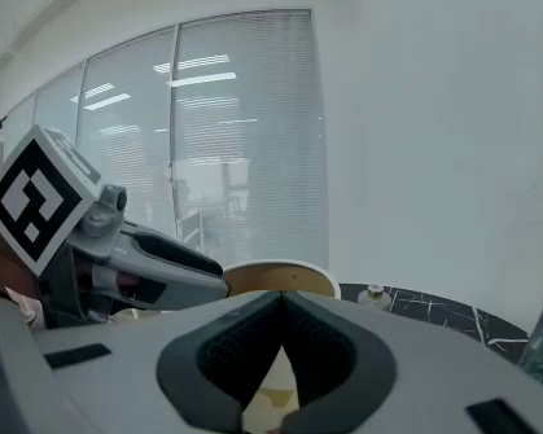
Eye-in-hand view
What's the straight distance from the point at column 270, row 261 over to the point at column 114, row 158?
[a] 1.7 m
[b] 0.9 m
[c] 3.4 m
Answer: [a] 1.7 m
distance from camera to the point at column 270, row 261?
[a] 0.3 m
[b] 0.6 m
Answer: [a] 0.3 m
Measure how far the point at column 300, row 147 and the point at column 452, row 202 are from each other.
[a] 0.7 m
[b] 1.0 m
[c] 1.4 m
[d] 0.5 m
Answer: [b] 1.0 m
From the camera, how far is the point at column 114, row 158?
[a] 1.3 m
[b] 2.0 m
Answer: [a] 1.3 m
Does the point at column 279, row 189 lie farther from the camera than the point at column 452, row 202?
[a] No
[b] Yes
Answer: [b] Yes
